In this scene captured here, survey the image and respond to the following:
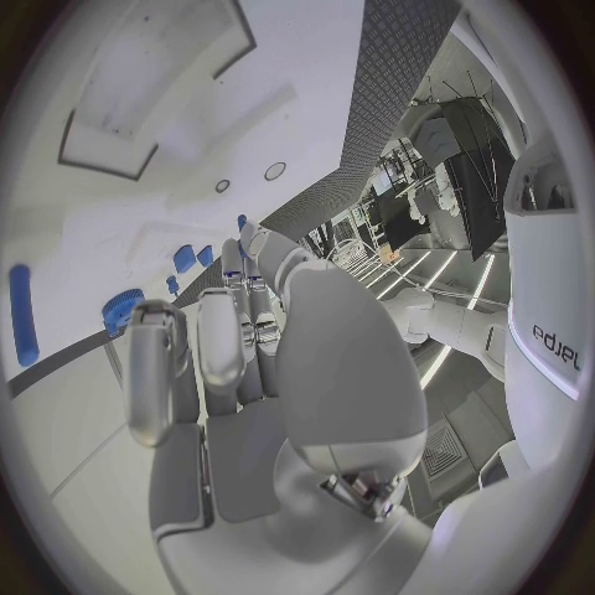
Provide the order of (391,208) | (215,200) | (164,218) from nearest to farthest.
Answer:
1. (164,218)
2. (215,200)
3. (391,208)

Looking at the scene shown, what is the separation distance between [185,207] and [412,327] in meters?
0.50

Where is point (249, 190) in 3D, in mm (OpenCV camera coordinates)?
(-41, -83, 148)

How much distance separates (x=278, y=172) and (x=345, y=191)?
267 mm

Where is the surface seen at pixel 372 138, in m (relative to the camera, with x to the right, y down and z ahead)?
(0.111, -0.175, 0.174)

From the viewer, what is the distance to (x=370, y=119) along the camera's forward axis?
0.13 metres

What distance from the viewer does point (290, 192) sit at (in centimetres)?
20.9

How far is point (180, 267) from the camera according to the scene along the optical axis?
15.7cm

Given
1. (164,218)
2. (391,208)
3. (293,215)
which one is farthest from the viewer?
(391,208)

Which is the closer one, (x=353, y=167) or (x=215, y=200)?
(x=215, y=200)

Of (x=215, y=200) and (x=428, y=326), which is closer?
(x=215, y=200)

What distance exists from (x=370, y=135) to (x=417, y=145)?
1.40 meters

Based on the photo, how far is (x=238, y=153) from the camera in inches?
3.80

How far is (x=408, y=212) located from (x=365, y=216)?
90.9 cm

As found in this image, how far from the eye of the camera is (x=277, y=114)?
8.5 cm

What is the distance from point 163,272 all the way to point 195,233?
0.07 m

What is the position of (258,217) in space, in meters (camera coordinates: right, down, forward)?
(-0.047, -0.090, 0.225)

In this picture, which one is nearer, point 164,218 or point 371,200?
point 164,218

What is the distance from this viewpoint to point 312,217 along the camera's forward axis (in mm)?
424

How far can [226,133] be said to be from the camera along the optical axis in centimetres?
7.6

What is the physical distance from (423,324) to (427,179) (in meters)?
2.34

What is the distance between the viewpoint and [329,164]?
19.2 centimetres

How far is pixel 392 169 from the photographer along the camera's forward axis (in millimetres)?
1923
